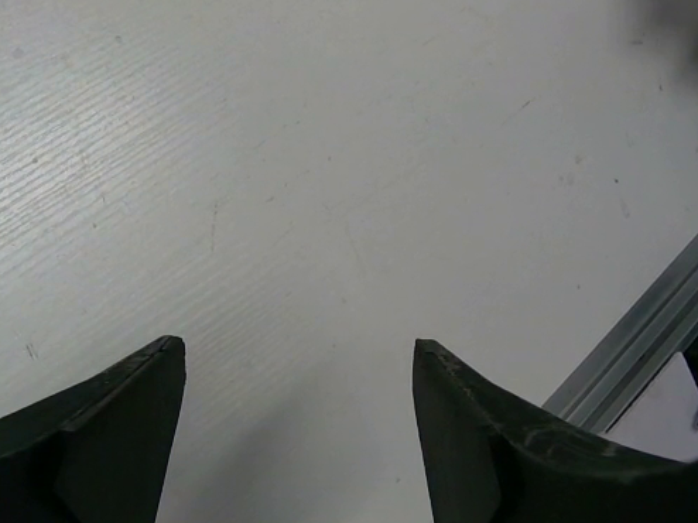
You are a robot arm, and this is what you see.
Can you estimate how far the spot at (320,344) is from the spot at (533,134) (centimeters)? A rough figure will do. Approx. 19 centimeters.
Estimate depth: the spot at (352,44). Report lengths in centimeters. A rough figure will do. Approx. 29 centimeters.
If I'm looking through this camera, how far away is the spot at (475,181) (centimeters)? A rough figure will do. Approx. 33 centimeters.
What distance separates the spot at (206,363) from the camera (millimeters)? Approx. 251 millimeters.
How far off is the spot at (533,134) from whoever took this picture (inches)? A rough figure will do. Approx. 14 inches.
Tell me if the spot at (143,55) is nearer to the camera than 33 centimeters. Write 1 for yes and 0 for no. 1
